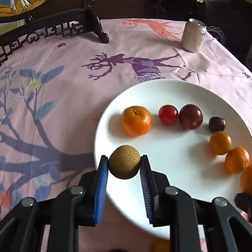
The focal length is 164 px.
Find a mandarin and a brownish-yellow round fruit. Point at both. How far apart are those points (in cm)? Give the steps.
Mandarin: at (136, 120), depth ~ 22.0 cm
Brownish-yellow round fruit: at (124, 165), depth ~ 11.3 cm
Difference in the image plane ~ 3.4 cm
Depth difference = 22.0 - 11.3 = 10.7 cm
Total distance = sqrt(difference in the image plane**2 + depth difference**2) = sqrt(3.4**2 + 10.7**2) = 11.2 cm
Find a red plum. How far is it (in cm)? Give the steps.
Position in the image: (168, 114)
Edges: (160, 107), (176, 122)
Size in the image = sqrt((176 - 160)**2 + (122 - 107)**2) = 22 px
Actual size ~ 3.3 cm
Depth = focal length * actual size / size in the image = 164 * 3.3 / 22 = 24.6 cm
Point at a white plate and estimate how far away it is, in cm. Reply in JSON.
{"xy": [176, 92], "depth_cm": 28.3}
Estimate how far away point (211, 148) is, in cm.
22.7
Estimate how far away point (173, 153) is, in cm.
22.8
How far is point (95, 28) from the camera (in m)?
0.417
